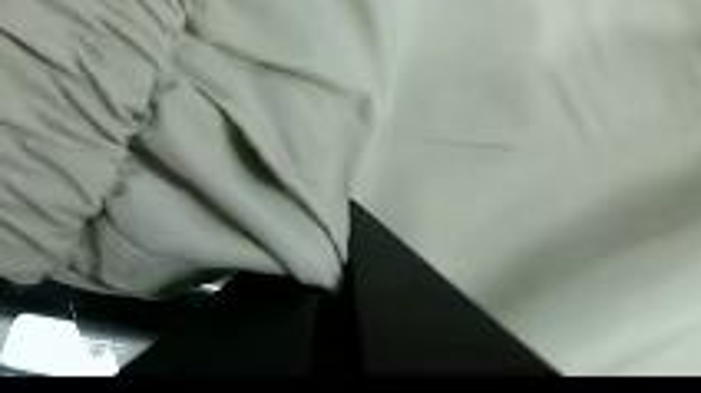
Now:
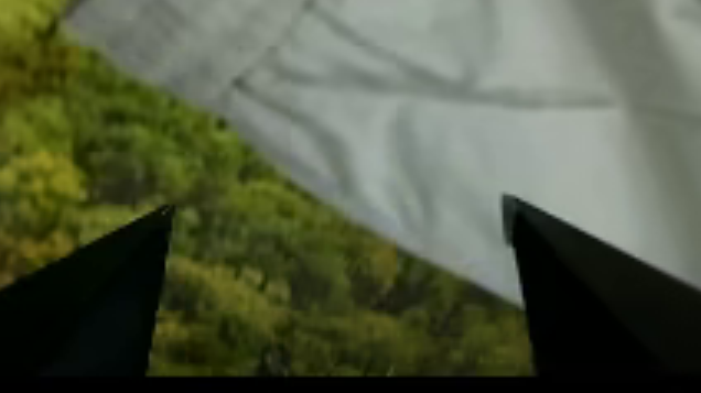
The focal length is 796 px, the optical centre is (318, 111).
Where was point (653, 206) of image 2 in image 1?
out of view
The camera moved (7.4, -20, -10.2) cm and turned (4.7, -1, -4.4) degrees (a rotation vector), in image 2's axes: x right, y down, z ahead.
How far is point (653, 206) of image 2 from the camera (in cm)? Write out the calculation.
In image 1: out of view, so can't triangulate
Estimated depth ≈ 34.2 cm
